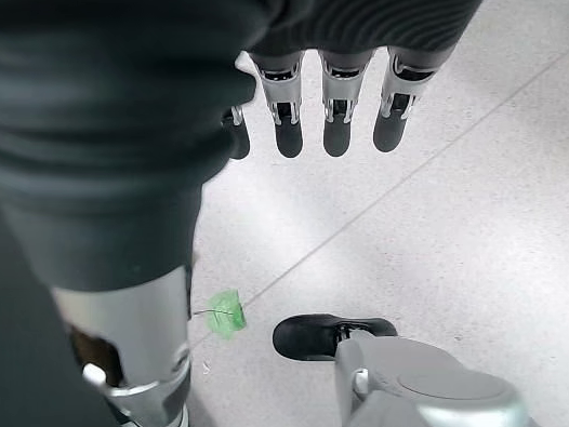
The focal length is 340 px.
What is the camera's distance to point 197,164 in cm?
6.1

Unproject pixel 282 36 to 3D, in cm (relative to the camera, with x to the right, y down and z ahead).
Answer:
(0.0, -4.3, 8.6)

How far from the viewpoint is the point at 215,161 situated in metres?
0.07

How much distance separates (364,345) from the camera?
10.14 inches

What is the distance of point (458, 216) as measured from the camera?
0.54 metres

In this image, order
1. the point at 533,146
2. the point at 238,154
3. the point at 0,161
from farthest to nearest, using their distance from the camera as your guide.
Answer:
the point at 533,146
the point at 238,154
the point at 0,161

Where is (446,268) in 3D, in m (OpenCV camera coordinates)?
(0.252, 0.086, 0.523)

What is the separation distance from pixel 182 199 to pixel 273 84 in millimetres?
103

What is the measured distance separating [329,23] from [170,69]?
4.6 cm

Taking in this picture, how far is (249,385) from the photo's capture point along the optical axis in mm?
530

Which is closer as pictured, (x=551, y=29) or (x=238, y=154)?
(x=238, y=154)

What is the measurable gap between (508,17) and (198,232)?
66.1 centimetres

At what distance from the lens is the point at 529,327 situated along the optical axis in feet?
1.58

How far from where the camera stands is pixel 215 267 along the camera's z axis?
1.933 feet

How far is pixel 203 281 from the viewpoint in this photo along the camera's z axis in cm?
58.6

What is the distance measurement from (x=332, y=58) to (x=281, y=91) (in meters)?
0.03

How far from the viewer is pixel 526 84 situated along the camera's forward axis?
1.883ft

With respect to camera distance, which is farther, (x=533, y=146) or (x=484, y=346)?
(x=533, y=146)

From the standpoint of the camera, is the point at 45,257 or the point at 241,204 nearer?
the point at 45,257

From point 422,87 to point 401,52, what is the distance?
0.03 m

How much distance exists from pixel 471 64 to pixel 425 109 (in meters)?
0.11

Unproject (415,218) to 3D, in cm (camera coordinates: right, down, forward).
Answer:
(21.4, 0.9, 55.1)

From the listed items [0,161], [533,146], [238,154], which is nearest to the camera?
[0,161]
